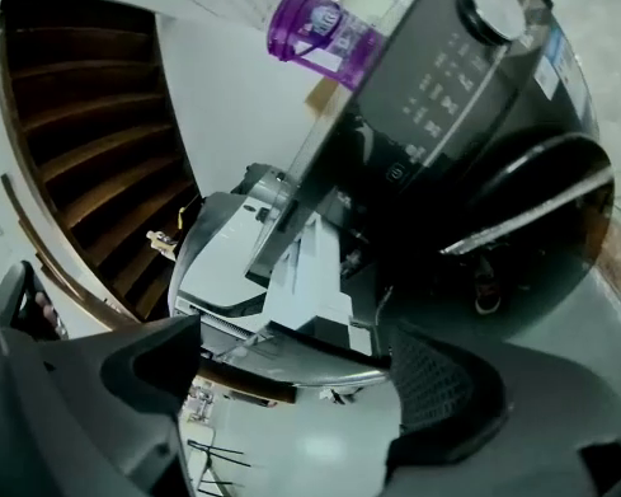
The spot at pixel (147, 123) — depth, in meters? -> 1.033 m
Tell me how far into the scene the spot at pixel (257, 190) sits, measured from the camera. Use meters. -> 1.158 m
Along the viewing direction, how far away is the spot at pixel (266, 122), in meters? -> 1.310 m
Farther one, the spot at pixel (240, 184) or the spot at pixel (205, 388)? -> the spot at pixel (205, 388)
